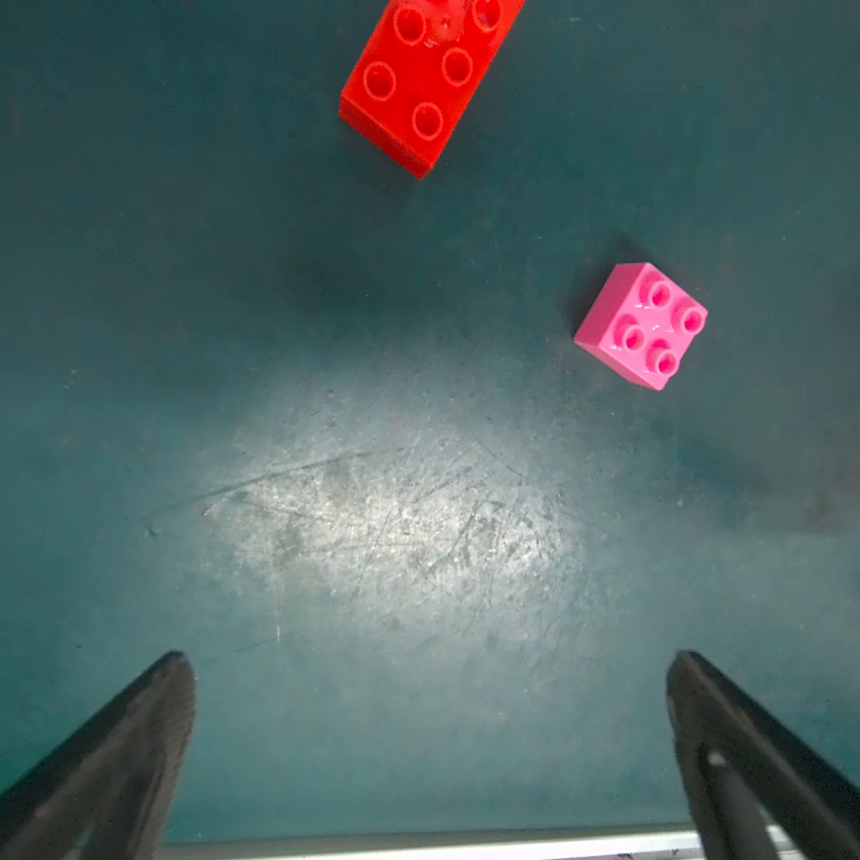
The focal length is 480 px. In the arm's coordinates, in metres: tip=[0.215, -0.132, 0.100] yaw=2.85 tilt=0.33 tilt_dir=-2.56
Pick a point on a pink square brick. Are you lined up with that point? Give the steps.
Pink square brick: at (643, 324)
Spot straight below the gripper: (379, 508)
Error right in the picture ≈ 0.091 m
Error up in the picture ≈ 0.064 m
Picture right, in the arm's axes = (cos(yaw), sin(yaw)) = (cos(2.85), sin(2.85)) = (-0.958, 0.287)
Picture up, in the arm's axes = (-sin(yaw), cos(yaw)) = (-0.287, -0.958)
Move = error right · picture right + error up · picture up = 0.091 · (-0.958, 0.287) + 0.064 · (-0.287, -0.958) = (-0.106, -0.035) m
Target = tip + move = (0.215, -0.132) + (-0.106, -0.035) = (0.109, -0.167) m
Length of the move = √((-0.106)² + (-0.035)²) = 0.112 m
Lined up (within 0.02 m)? 0.112 ≥ 0.02, so no
